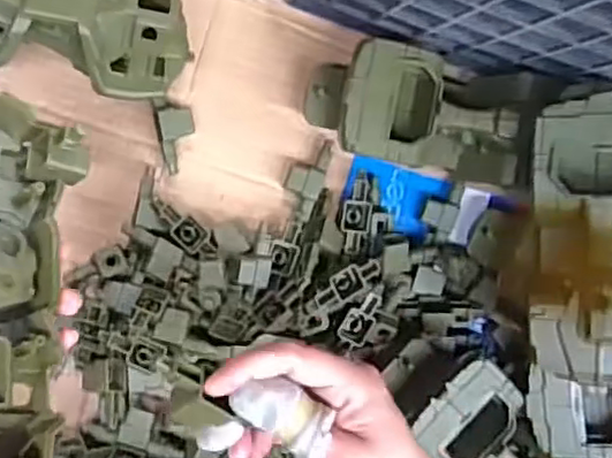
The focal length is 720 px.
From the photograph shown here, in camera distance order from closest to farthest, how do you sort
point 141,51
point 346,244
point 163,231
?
point 141,51, point 163,231, point 346,244

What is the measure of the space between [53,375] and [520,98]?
37.4 centimetres

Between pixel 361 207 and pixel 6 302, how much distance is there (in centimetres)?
29.5

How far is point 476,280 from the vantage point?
56.0 cm

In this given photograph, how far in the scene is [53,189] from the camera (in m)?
0.338

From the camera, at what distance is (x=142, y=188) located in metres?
0.492

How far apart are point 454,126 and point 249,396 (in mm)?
278

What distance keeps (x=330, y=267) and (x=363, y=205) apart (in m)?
0.052

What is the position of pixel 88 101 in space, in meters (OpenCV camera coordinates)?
(-0.150, -0.088, 0.478)

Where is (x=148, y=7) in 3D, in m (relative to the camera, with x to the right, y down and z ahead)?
(-0.097, -0.136, 0.428)

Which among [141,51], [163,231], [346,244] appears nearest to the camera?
[141,51]

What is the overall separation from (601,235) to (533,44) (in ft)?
0.406

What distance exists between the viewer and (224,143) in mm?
517

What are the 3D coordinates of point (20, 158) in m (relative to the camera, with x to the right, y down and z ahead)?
(-0.144, -0.036, 0.345)

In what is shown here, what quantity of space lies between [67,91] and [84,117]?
0.021 m

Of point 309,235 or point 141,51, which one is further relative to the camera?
point 309,235

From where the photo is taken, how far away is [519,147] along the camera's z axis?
504 millimetres

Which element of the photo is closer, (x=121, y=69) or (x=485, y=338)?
(x=121, y=69)

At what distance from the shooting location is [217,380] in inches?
12.40

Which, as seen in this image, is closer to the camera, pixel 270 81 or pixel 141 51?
pixel 141 51

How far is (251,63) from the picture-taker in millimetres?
522

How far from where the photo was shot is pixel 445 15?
0.462 metres

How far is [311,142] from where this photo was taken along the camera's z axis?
52.8 cm
